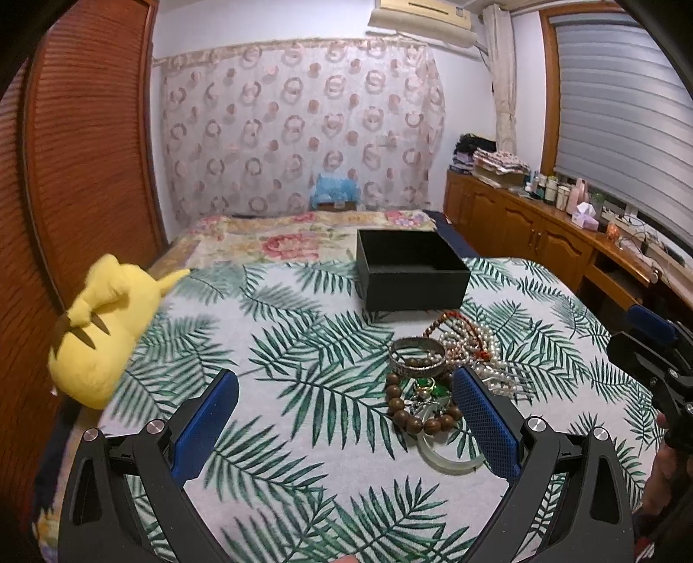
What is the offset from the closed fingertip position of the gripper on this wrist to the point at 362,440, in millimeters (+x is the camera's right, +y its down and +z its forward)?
(13, 80, 57)

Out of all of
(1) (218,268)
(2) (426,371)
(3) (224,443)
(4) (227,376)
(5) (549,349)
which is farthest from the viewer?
(1) (218,268)

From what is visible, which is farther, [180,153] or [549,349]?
[180,153]

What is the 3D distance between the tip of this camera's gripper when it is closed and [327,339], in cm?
15.2

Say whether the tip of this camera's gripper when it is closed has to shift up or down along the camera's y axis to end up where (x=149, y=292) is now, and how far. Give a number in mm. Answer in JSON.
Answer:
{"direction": "up", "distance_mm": 42}

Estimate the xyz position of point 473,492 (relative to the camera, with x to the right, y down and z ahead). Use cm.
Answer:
(9.6, 14.8, 14.2)

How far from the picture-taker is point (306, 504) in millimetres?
142

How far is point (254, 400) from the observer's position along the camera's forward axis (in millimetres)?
213

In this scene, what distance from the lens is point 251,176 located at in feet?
6.086

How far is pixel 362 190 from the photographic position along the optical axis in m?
2.060

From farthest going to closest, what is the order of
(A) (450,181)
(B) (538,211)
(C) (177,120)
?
1. (A) (450,181)
2. (C) (177,120)
3. (B) (538,211)

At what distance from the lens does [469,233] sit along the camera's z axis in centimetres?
188.7

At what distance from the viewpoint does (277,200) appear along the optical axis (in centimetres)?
200.3

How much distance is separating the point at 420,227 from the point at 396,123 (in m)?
1.070

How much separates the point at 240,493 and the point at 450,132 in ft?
8.147

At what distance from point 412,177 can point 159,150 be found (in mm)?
2146

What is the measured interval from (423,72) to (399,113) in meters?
0.459

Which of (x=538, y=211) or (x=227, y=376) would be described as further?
(x=538, y=211)

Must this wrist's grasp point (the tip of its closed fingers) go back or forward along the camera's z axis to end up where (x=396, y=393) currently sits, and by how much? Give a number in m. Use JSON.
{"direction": "forward", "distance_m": 0.085}

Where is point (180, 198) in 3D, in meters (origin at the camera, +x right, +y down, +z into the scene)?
(-1.393, -0.814, 1.819)

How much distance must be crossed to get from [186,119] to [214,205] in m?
0.795

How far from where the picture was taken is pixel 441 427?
7.13 inches

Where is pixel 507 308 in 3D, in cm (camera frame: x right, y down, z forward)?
(22.8, 1.8, 32.8)

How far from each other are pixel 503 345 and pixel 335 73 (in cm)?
214.0

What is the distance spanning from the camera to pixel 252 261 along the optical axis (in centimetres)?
101.9

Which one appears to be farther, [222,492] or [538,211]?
[538,211]

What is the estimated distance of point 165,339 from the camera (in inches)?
10.39
